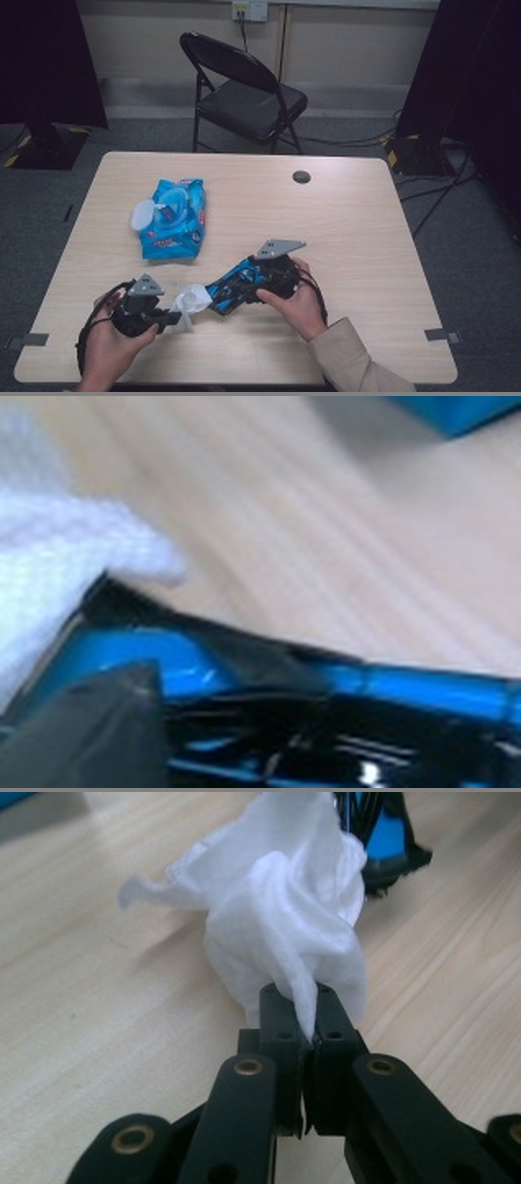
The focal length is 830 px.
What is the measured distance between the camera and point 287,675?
0.132 metres

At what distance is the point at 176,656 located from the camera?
0.142 metres

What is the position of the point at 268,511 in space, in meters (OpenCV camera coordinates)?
(0.003, -0.019, 0.204)

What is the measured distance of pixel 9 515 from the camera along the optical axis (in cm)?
15.0

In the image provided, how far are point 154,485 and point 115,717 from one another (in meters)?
0.146

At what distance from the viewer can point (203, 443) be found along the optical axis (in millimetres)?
229

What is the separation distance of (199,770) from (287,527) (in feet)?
0.295

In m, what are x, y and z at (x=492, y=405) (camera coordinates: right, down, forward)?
(0.058, -0.046, 0.203)

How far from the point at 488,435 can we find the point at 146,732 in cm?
14.6

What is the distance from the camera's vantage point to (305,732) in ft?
0.387

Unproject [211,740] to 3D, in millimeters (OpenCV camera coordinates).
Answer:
(-7, 22, 124)

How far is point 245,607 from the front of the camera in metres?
0.185

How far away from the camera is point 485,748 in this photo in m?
0.111

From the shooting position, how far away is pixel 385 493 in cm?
19.9

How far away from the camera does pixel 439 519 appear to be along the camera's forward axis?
18.9 centimetres

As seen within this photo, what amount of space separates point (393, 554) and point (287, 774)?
3.29 inches
